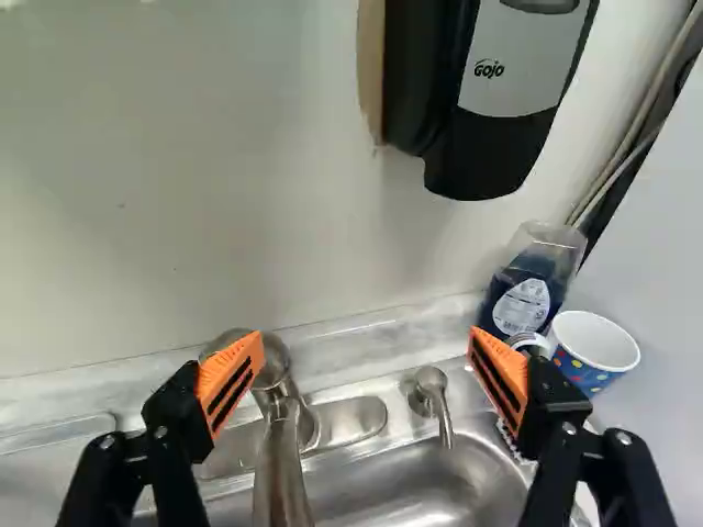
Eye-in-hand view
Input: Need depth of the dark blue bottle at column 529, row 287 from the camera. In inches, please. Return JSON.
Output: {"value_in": 13.2}
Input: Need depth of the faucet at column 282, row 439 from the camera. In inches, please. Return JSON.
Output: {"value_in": 7.7}
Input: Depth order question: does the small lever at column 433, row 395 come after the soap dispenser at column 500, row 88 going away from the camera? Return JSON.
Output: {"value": true}
